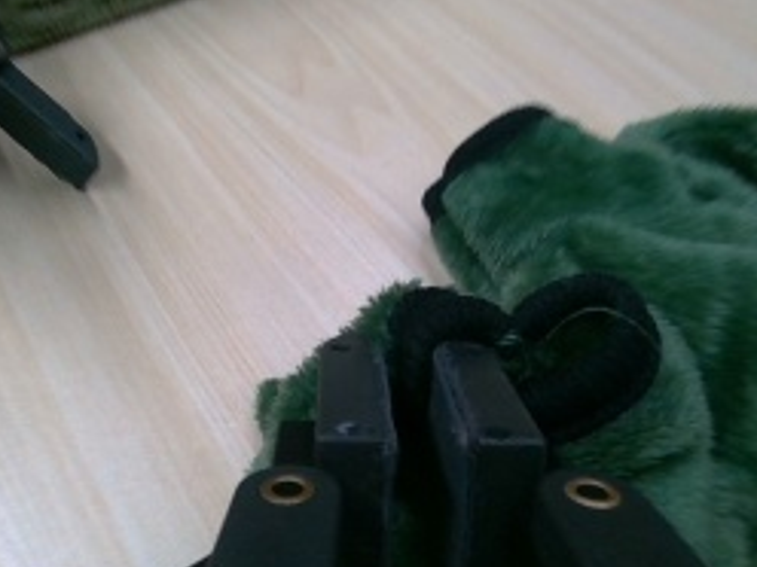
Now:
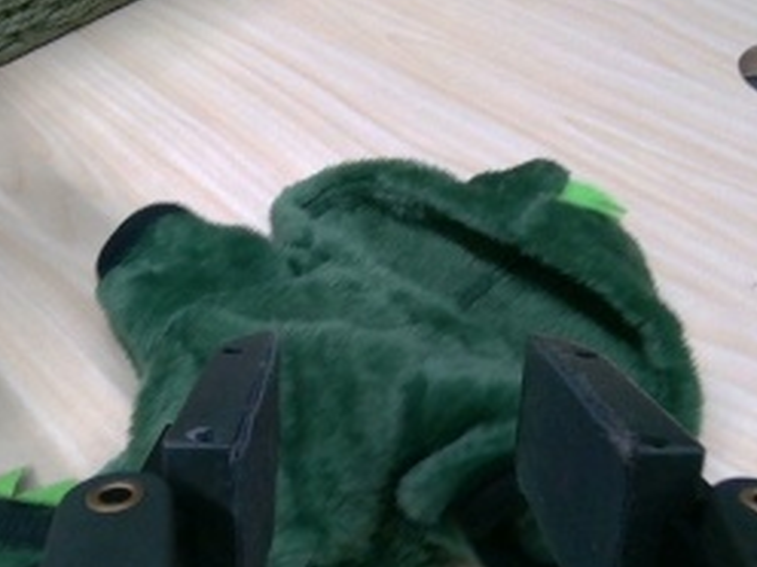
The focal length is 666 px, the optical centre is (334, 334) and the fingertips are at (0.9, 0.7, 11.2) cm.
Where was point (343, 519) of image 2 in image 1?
out of view
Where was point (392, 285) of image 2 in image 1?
out of view
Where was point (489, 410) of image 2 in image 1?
out of view
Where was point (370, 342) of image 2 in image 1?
out of view
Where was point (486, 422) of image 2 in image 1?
out of view
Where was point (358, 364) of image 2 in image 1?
out of view
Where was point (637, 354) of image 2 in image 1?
out of view
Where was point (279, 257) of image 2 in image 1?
[674, 182]
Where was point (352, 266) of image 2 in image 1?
[749, 210]
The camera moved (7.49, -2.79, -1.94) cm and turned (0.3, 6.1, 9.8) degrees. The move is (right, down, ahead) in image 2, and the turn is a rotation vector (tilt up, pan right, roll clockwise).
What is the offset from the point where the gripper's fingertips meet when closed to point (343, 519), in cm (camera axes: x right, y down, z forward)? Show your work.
In image 1: out of view, so can't triangulate
Depth ≈ 15.6 cm
Right of the camera = (x - centre x) * depth / focal length = (343 - 334) * 15.6 / 666 = 0.2 cm
Down from the camera = (y - centre y) * depth / focal length = (519 - 334) * 15.6 / 666 = 4.3 cm
Offset = (right, down, depth) - fingertips = (0.2, 4.3, 15.6) - (0.9, 0.7, 11.2) = (-0.7, 3.6, 4.4) cm
Would the fingertips close on that exact spot? no
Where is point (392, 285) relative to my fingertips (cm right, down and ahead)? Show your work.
In image 1: out of view, so can't triangulate
Depth ≈ 19.5 cm
Right of the camera = (x - centre x) * depth / focal length = (392 - 334) * 19.5 / 666 = 1.7 cm
Down from the camera = (y - centre y) * depth / focal length = (285 - 334) * 19.5 / 666 = -1.4 cm
Offset = (right, down, depth) - fingertips = (1.7, -1.4, 19.5) - (0.9, 0.7, 11.2) = (0.8, -2.1, 8.3) cm
Would the fingertips close on that exact spot? no
